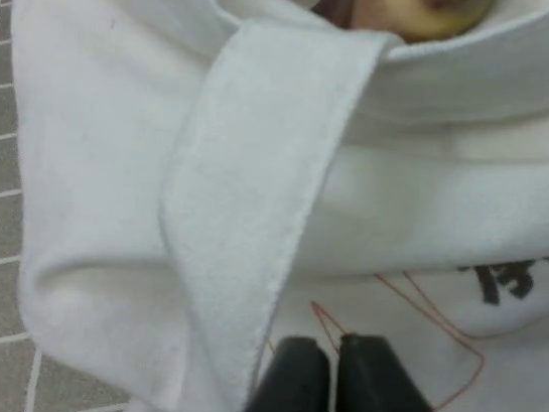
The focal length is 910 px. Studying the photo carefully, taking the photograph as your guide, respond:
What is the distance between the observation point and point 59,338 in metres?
0.187

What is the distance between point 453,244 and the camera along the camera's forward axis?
16.1cm

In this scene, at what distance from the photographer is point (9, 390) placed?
0.939 ft

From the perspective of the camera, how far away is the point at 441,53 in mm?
138

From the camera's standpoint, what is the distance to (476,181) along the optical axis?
15.9 centimetres

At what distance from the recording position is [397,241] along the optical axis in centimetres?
16.1

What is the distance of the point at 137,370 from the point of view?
18.9 centimetres

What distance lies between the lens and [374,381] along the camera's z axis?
0.101m
